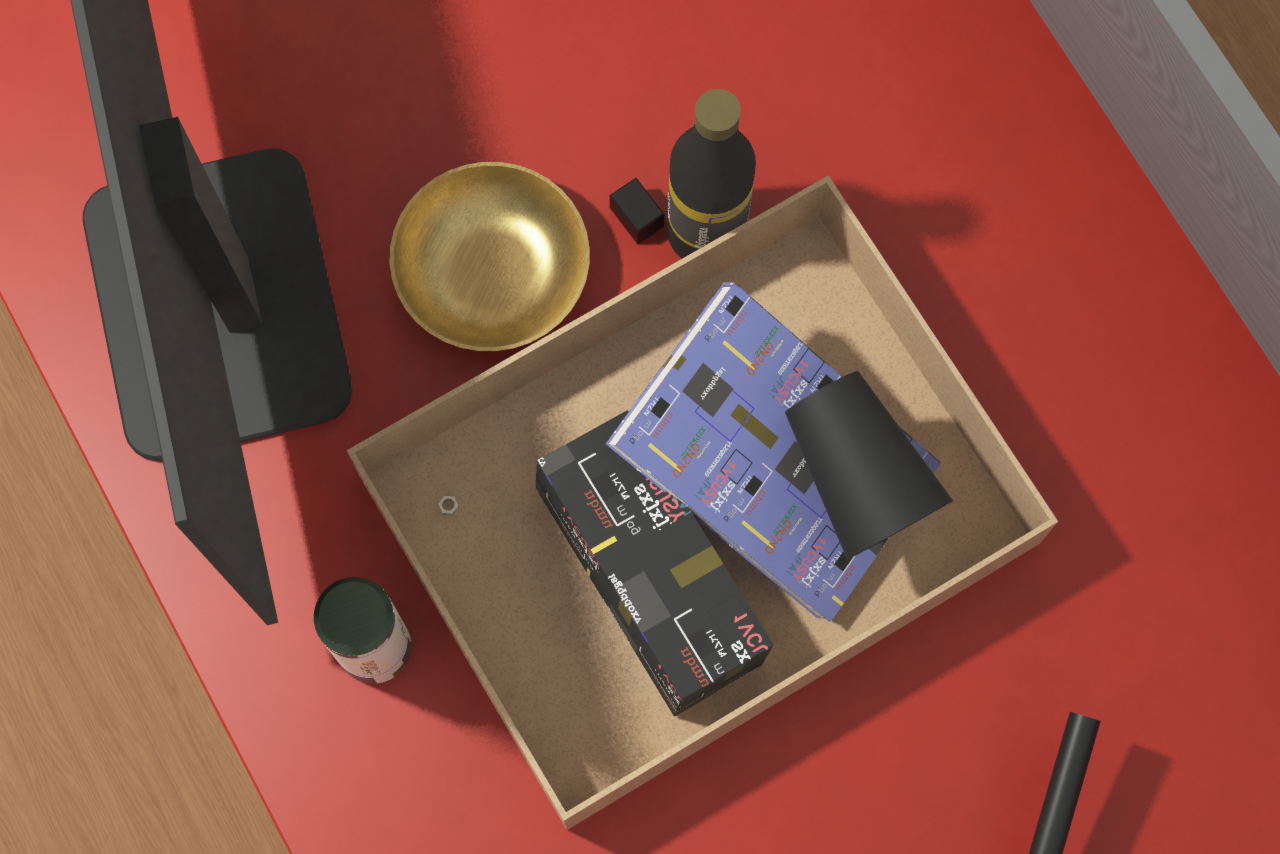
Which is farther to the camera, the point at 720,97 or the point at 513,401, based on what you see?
the point at 513,401

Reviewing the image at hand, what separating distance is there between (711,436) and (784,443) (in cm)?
5.6

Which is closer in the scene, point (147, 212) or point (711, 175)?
point (147, 212)

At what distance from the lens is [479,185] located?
66.82 inches

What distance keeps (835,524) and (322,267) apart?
438 millimetres

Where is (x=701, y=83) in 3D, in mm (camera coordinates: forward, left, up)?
(1742, -47, 264)

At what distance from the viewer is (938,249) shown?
1.708 metres

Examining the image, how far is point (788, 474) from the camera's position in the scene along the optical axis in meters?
1.596

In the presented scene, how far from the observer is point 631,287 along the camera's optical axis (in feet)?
5.575

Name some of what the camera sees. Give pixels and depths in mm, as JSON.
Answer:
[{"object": "box", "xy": [652, 570], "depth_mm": 1567}, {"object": "book", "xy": [745, 447], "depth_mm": 1583}]

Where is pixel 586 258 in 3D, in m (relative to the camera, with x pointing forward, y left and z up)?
(1.665, 0.039, 0.124)

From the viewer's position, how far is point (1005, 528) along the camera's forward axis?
1.650 metres

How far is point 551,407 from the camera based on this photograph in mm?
1672

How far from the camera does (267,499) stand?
1.657m

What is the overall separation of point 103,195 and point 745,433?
52.5 cm

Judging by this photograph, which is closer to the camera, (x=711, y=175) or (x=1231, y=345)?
(x=711, y=175)

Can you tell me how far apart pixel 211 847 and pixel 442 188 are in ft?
2.900

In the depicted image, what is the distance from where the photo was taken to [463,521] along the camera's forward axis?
165.0 cm
